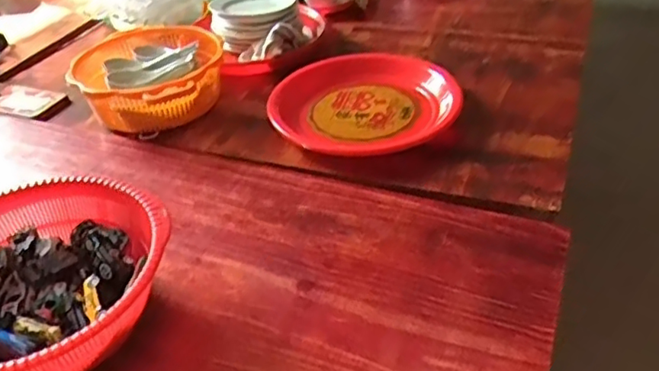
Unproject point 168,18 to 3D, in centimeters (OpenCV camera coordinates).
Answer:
(-30.2, -31.3, 114.3)

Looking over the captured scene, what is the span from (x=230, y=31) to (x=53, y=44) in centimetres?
36.8

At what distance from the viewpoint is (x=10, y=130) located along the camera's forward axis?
884 mm

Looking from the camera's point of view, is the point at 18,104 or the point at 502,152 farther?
the point at 18,104

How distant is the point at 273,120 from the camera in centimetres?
80.5

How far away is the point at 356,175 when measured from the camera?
0.72 metres

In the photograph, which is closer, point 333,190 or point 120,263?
point 120,263

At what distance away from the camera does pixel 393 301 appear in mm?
578

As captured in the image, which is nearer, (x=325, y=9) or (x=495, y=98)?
(x=495, y=98)

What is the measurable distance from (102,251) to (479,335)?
0.36 metres

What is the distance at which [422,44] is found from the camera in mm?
989

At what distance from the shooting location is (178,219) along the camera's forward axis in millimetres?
700

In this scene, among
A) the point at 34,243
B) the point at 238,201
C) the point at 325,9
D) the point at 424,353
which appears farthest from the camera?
the point at 325,9

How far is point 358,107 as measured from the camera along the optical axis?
0.84 metres

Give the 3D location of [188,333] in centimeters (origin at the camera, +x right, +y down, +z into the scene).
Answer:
(-13.4, 13.9, 57.4)

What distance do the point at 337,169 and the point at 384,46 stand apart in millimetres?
368

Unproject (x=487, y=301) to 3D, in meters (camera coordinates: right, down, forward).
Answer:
(0.150, 0.110, 0.577)

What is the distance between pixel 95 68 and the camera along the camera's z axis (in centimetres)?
91.9

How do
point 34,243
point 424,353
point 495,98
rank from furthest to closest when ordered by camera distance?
1. point 495,98
2. point 34,243
3. point 424,353

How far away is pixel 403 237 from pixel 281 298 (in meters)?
0.15

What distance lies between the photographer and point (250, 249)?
0.65 meters

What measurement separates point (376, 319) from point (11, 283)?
340 mm

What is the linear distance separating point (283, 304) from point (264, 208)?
0.14 meters
